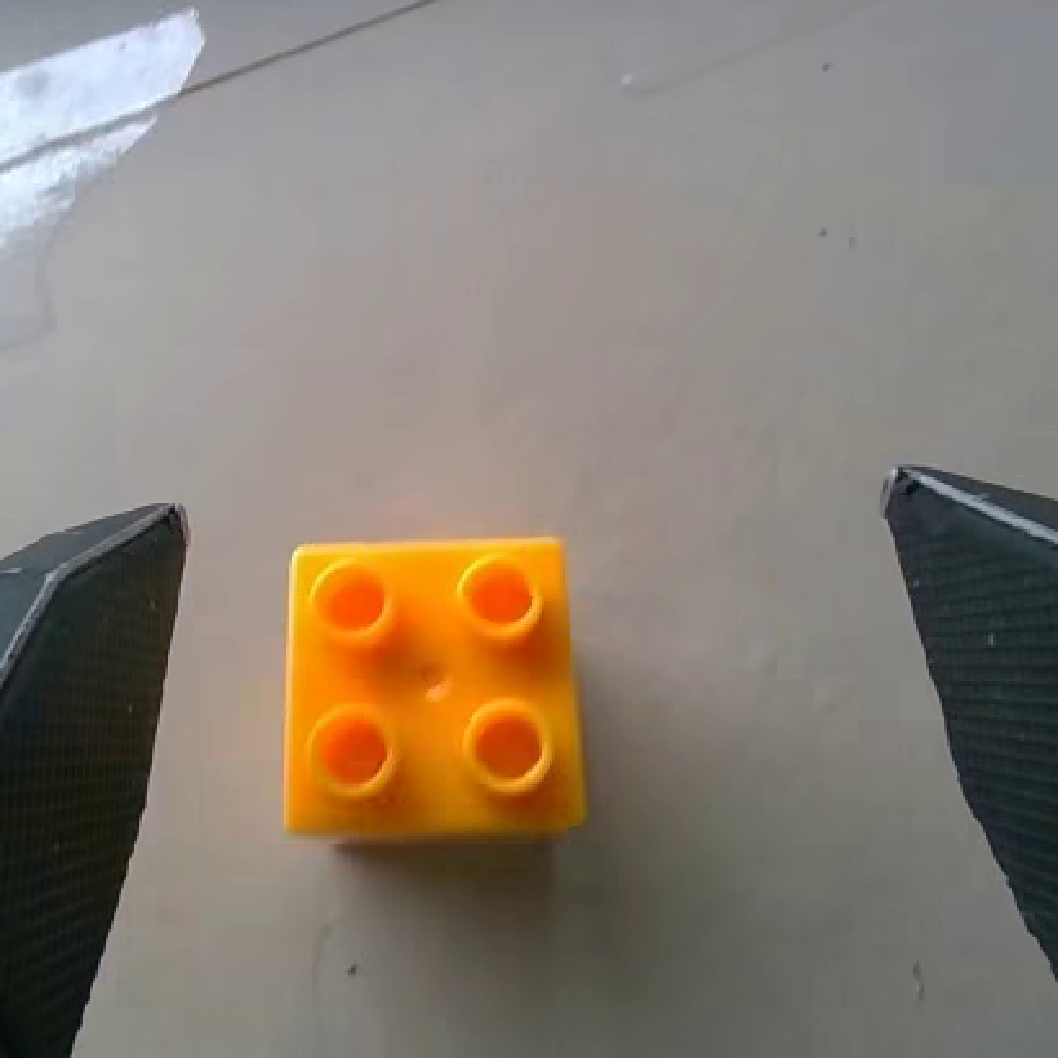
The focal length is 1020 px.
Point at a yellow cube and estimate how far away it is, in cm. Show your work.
Position in the image: (432, 692)
Edges: (427, 543), (435, 837)
Size in the image = √((435 - 427)² + (837 - 543)²) = 294 px
Physical size ≈ 3.2 cm
Depth = focal length × physical size / size in the image = 1020 × 3.2 / 294 = 11.1 cm
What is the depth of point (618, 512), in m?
0.158
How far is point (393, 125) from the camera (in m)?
0.194
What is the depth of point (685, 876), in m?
0.132
